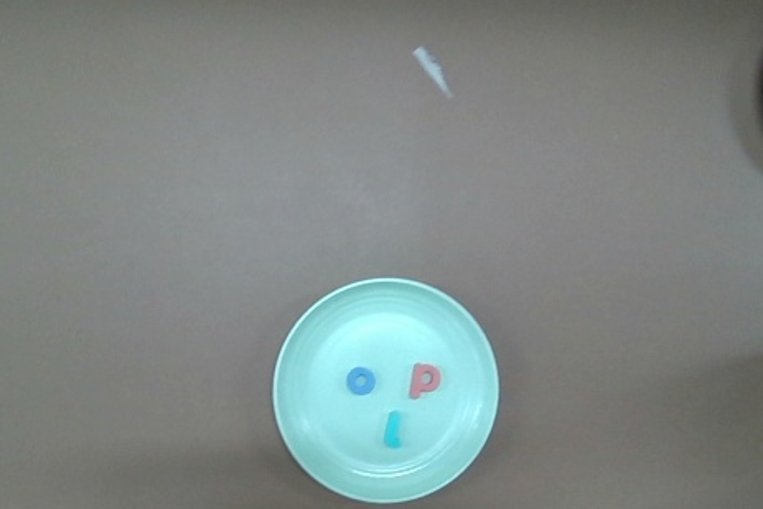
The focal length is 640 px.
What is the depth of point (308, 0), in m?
0.57
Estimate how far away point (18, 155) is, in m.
0.56
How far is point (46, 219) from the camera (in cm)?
56.1
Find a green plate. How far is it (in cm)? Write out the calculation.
Pixel: (384, 374)
Edges: (274, 390), (498, 390)
Size in pixels = 498 - 274 = 224 px
Physical size ≈ 19.7 cm
Distance from the camera = focal length * physical size / size in pixels = 640 * 19.7 / 224 = 56.3 cm
